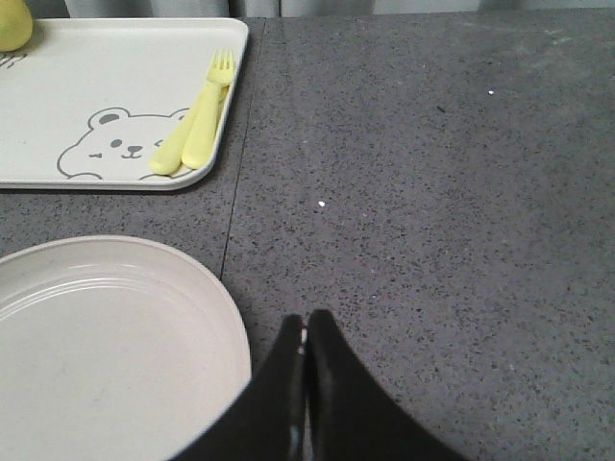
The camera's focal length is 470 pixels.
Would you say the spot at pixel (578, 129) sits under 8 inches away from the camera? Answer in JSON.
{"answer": false}
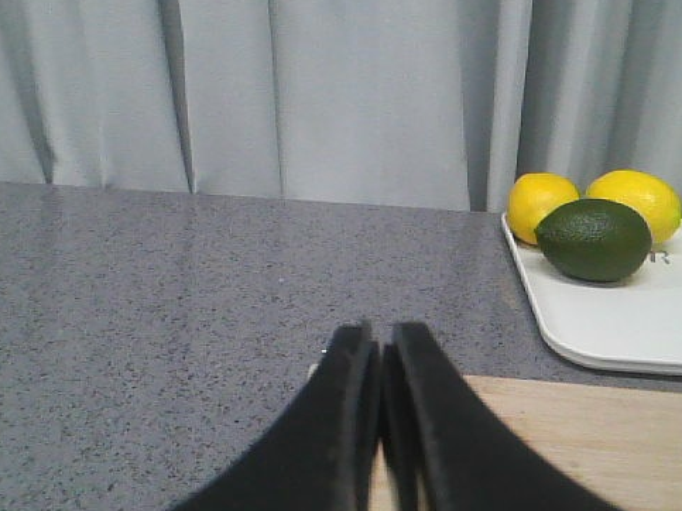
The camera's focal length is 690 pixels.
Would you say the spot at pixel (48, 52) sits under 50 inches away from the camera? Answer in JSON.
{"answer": true}
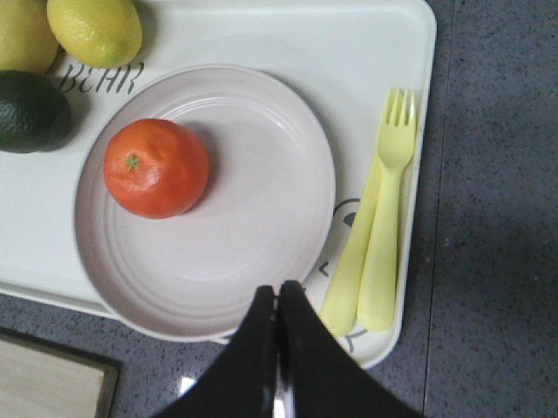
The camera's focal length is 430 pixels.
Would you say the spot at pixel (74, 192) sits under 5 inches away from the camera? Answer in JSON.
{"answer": false}
